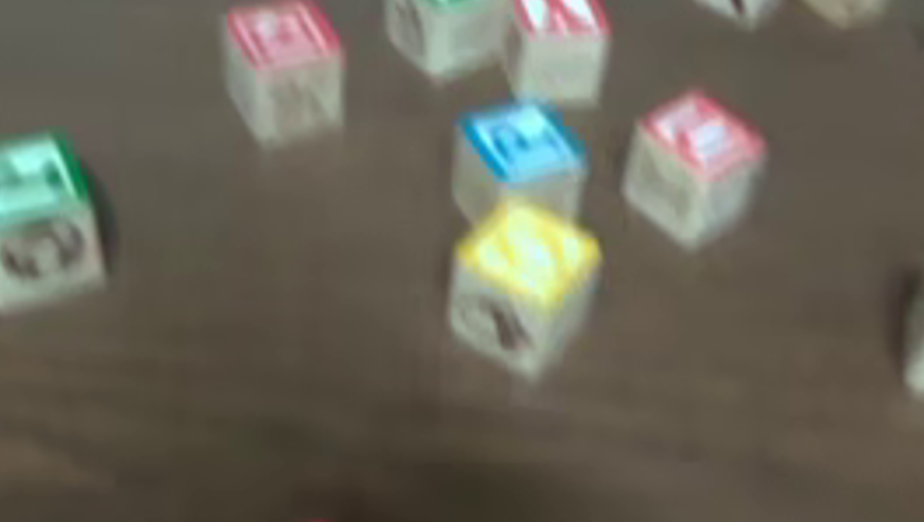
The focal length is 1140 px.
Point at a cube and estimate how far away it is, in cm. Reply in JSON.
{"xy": [698, 155], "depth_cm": 34.8}
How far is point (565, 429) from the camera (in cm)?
30.7
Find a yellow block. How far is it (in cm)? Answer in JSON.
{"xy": [519, 250], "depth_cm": 30.8}
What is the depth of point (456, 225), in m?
0.354
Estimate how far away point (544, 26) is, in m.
0.383
